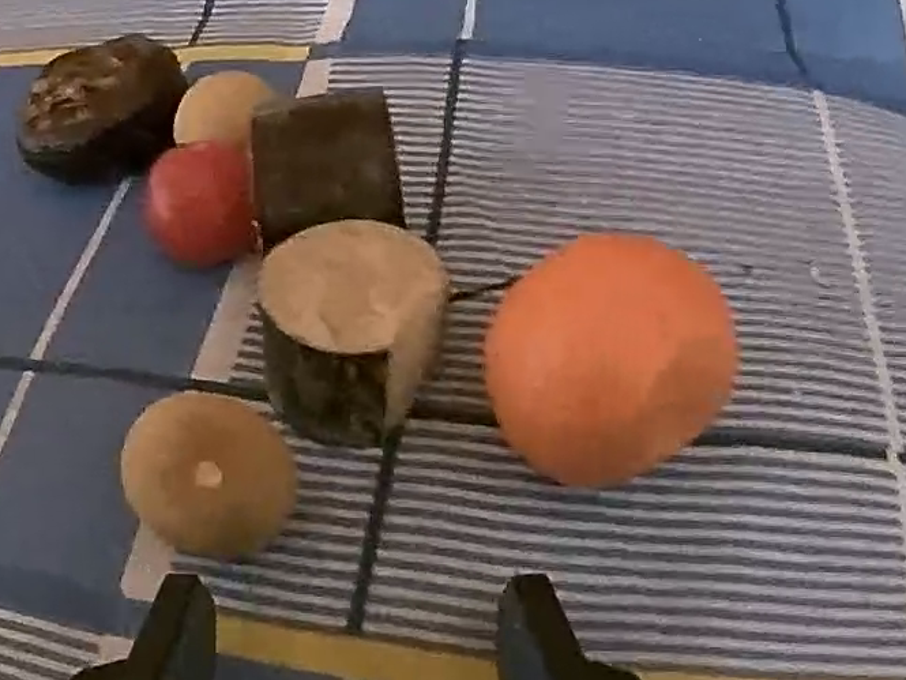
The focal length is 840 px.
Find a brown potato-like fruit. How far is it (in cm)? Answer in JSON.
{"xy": [209, 469], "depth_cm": 12.2}
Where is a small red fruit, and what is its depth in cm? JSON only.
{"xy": [202, 224], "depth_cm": 16.3}
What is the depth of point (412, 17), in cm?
21.8
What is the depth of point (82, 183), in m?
0.195
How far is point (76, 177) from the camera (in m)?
0.191
